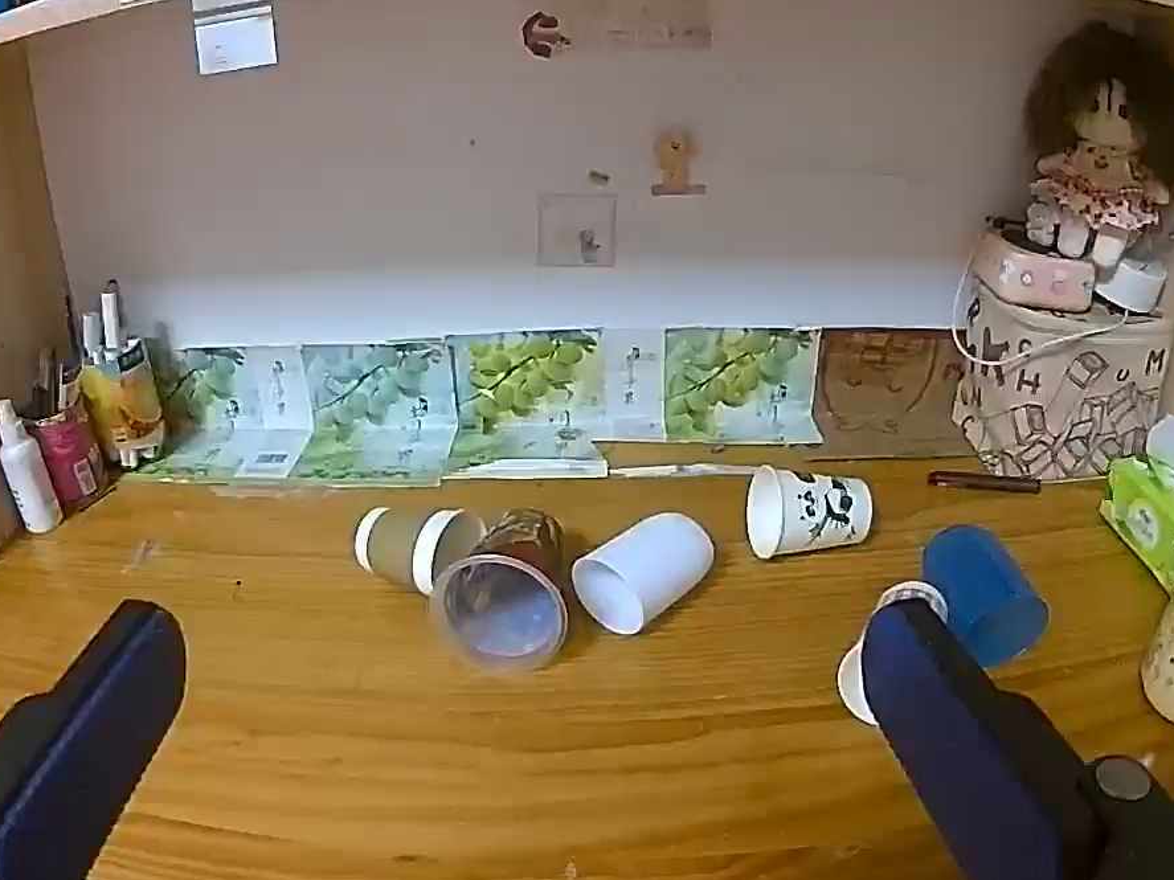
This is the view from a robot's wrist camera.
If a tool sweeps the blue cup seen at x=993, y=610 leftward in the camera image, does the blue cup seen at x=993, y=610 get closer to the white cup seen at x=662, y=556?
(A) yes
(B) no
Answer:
A
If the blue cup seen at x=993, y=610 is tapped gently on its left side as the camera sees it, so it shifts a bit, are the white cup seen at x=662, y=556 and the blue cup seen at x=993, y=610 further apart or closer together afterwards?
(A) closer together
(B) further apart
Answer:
B
